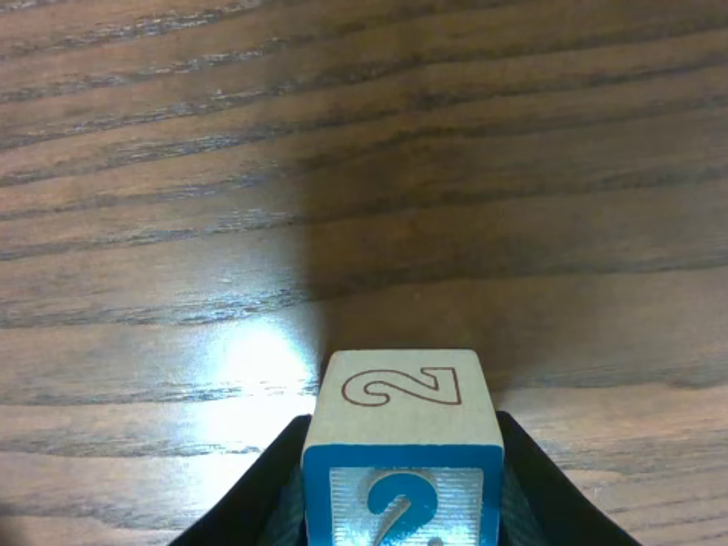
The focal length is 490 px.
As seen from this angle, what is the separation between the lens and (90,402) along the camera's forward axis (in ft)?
0.359

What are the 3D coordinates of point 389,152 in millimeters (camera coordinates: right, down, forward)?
(5, -22, 88)

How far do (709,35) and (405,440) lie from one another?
0.271 ft

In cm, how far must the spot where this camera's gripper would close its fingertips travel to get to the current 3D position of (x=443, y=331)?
2.5

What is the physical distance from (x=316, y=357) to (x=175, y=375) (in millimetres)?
30

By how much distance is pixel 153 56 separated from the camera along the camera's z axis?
0.087 metres

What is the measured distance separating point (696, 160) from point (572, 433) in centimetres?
6.0

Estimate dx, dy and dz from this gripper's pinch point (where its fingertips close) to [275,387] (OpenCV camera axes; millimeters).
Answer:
(-24, -10, 10)

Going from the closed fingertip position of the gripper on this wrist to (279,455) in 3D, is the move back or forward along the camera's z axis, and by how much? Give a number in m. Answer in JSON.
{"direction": "back", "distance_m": 0.017}

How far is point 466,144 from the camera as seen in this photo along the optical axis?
0.285 ft

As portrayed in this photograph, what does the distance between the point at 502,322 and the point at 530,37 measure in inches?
2.04

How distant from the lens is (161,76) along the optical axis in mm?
88

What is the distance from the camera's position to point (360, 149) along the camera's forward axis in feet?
0.291

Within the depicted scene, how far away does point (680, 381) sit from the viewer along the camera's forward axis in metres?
0.097

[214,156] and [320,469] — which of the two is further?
[214,156]

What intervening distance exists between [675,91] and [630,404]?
0.062m

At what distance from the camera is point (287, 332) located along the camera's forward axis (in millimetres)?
101

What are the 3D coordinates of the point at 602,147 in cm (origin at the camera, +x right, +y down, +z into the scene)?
(4.3, -2.2, 8.5)

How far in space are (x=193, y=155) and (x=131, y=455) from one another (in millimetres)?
69

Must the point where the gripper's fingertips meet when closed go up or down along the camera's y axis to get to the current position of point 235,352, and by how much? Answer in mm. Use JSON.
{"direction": "up", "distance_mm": 18}

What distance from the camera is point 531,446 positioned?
77 mm

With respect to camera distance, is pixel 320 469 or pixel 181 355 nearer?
pixel 320 469

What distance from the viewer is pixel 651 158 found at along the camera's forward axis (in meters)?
0.085

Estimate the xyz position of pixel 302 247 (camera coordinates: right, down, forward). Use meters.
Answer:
(-0.012, -0.005, 0.095)
